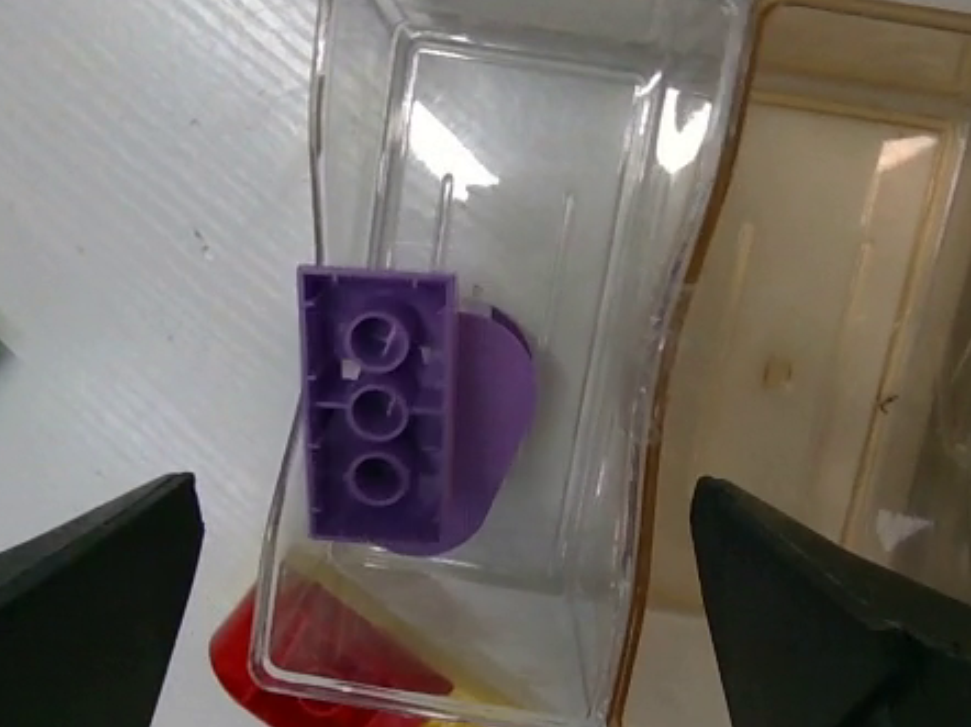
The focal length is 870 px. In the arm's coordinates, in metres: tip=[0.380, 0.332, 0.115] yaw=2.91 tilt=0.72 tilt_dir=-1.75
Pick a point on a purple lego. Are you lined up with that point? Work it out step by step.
Purple lego: at (381, 405)
Where the gripper would land if lowered straight down: (459, 446)
Offset right in the image ~ -0.017 m
Offset up in the image ~ 0.009 m
Image right, in the arm's axes = (cos(yaw), sin(yaw)) = (cos(2.91), sin(2.91)) = (-0.973, 0.230)
Image up, in the arm's axes = (-sin(yaw), cos(yaw)) = (-0.230, -0.973)
Move = offset right * image right + offset up * image up = -0.017 * (-0.973, 0.230) + 0.009 * (-0.230, -0.973) = (0.014, -0.013) m
New position = tip + move = (0.380, 0.332) + (0.014, -0.013) = (0.394, 0.319) m
Distance to move = sqrt(0.014**2 + (-0.013)**2) = 0.019 m
Lined up (within 0.02 m)? 0.019 < 0.02, so yes
